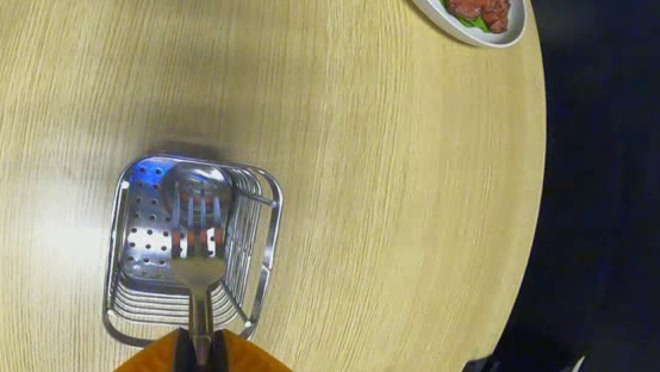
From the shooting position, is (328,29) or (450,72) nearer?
(328,29)

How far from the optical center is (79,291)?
220 millimetres

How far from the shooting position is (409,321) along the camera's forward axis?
340 millimetres

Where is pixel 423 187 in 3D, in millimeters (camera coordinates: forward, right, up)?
(332, 82, -2)

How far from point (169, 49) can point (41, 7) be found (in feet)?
0.349

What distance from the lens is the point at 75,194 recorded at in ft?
0.711

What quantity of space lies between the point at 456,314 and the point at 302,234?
0.207m

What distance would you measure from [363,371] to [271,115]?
0.270 m

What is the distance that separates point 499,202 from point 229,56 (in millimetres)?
303

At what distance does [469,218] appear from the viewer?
36.1cm

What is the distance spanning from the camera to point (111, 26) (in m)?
0.218

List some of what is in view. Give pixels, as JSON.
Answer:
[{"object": "spoon", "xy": [198, 181]}, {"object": "wire cutlery holder", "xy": [149, 245]}]

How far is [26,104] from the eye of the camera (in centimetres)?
19.7

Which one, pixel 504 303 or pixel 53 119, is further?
pixel 504 303

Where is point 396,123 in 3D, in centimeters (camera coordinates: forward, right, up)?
(31.6, 5.6, 5.7)

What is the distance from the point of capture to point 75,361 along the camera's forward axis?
0.718 feet

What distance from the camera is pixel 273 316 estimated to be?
0.282 meters

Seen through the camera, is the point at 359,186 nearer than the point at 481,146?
Yes
